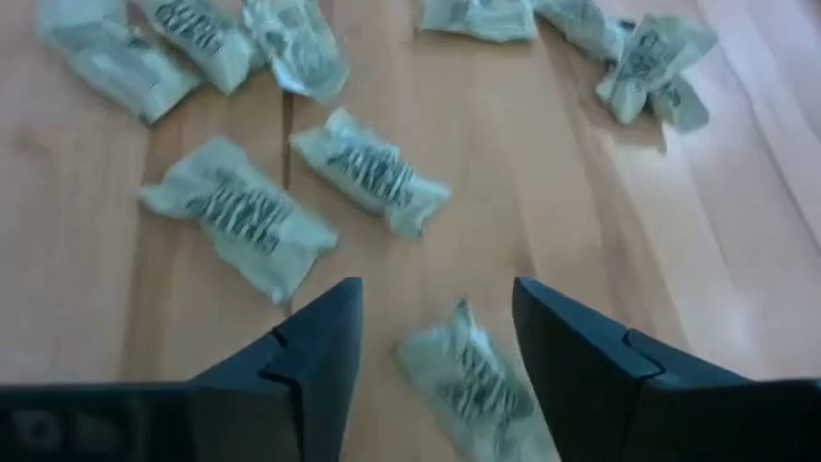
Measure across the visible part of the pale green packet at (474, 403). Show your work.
Actual size ≈ 2.8 cm
Edge pixels: (443, 426), (515, 375)
Apparent size = √((515 − 443)² + (426 − 375)²) = 88 px
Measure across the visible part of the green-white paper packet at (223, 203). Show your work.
Actual size ≈ 5.5 cm
Edge pixels: (177, 163), (305, 275)
Apparent size = √((305 − 177)² + (275 − 163)²) = 170 px
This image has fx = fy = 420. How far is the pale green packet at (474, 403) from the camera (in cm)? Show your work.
Depth = focal length × actual size ÷ apparent size = 420 × 2.8 ÷ 88 = 13.4 cm
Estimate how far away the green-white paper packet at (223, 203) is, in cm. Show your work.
Depth = focal length × actual size ÷ apparent size = 420 × 5.5 ÷ 170 = 13.6 cm
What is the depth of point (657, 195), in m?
0.17
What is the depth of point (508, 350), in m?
0.14
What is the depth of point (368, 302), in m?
0.13
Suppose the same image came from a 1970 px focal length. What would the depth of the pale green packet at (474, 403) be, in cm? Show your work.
Depth = focal length × actual size ÷ apparent size = 1970 × 2.8 ÷ 88 = 62.7 cm
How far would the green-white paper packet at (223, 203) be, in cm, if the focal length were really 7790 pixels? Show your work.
Depth = focal length × actual size ÷ apparent size = 7790 × 5.5 ÷ 170 = 252.0 cm
